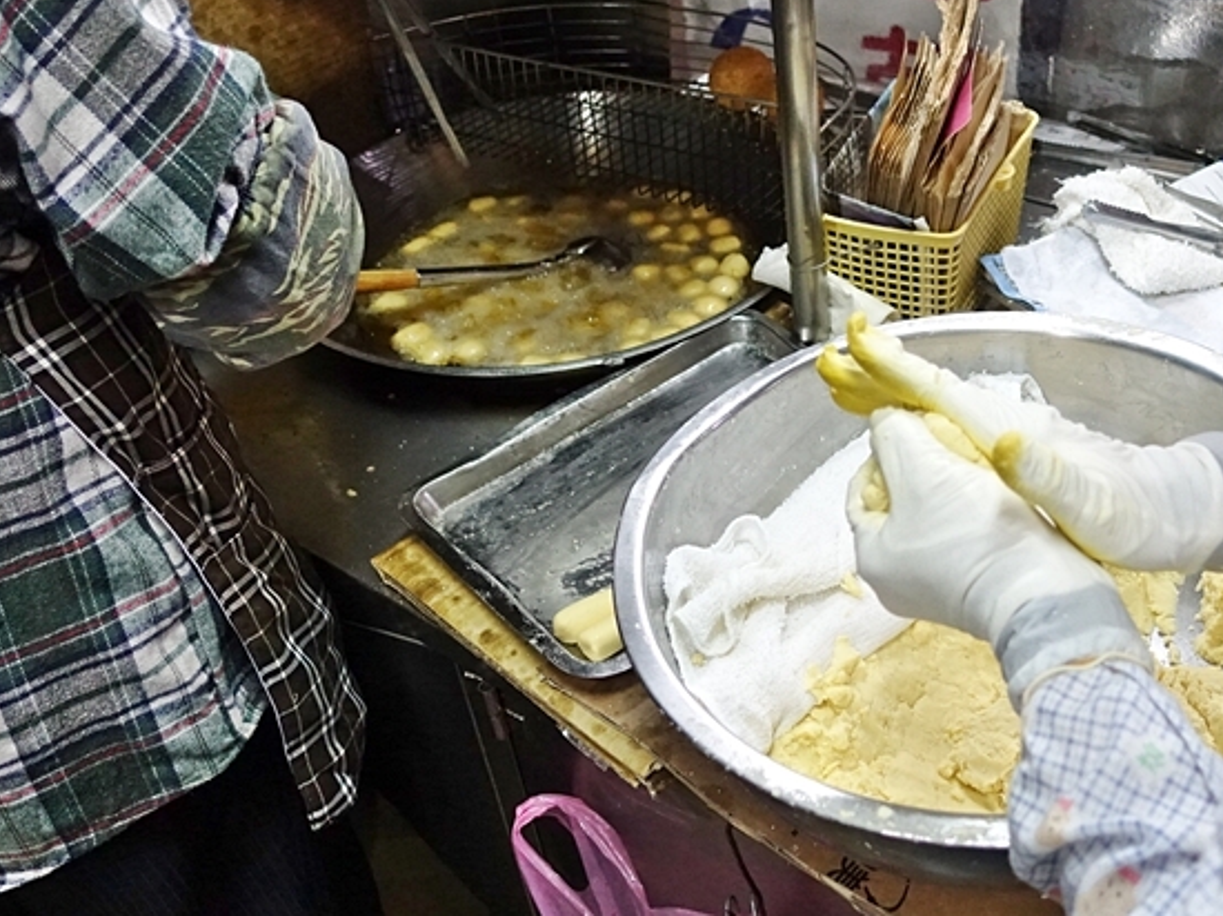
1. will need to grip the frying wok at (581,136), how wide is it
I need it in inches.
22.5in
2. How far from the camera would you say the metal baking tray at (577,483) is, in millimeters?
1422mm
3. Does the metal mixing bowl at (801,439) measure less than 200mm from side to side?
Nope
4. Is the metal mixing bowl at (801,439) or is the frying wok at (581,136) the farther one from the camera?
The frying wok
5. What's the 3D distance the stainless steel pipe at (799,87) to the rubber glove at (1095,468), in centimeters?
46.3cm
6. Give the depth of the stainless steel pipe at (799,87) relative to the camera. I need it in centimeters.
136.8cm
